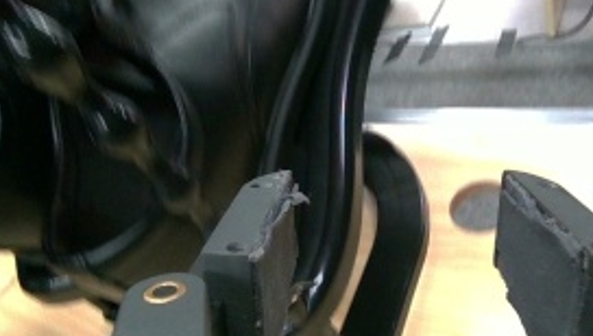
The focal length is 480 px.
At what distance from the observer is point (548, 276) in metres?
0.07

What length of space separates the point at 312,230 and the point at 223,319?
164 millimetres

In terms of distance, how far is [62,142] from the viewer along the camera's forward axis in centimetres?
22.9

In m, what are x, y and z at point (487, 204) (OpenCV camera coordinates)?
(0.148, 0.028, 0.352)

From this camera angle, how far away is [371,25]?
0.846 feet

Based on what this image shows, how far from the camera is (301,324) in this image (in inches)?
8.83

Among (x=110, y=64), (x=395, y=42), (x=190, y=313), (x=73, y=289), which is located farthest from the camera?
(x=395, y=42)

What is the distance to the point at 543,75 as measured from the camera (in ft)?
4.29

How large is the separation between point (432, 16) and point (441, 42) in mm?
189

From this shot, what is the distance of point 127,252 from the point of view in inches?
7.34

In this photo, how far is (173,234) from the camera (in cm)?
18.9

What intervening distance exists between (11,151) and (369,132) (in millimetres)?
270

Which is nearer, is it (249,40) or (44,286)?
(249,40)

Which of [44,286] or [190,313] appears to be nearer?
[190,313]

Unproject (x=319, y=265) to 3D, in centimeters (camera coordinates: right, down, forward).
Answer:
(1.2, 4.7, 22.8)

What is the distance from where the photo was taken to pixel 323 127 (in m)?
0.25

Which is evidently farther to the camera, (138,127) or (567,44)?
(567,44)

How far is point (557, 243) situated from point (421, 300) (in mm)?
262

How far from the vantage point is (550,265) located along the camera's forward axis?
7.5 cm

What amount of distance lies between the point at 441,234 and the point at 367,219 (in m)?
0.07

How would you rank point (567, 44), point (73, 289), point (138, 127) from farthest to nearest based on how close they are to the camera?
point (567, 44) → point (73, 289) → point (138, 127)

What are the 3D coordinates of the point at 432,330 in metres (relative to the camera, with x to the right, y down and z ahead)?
(0.090, 0.107, 0.299)

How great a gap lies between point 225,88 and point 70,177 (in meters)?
0.08
